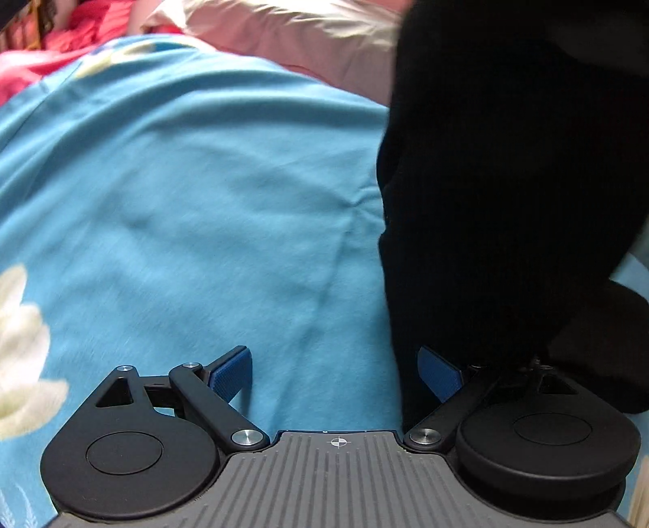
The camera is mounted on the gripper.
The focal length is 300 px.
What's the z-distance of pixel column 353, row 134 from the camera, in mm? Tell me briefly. From the lens, pixel column 353, row 134 is about 244 mm away.
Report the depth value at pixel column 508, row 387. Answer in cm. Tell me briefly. Pixel column 508, row 387 appears at a camera distance of 8.2 cm.
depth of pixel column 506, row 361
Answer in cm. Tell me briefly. From the lens, pixel column 506, row 361 is about 9.4 cm away.
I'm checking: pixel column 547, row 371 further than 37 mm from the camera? Yes
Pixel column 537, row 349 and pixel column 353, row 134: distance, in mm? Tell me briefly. The estimated distance from pixel column 353, row 134 to pixel column 537, row 349 is 223 mm.
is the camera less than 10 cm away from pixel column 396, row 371 No
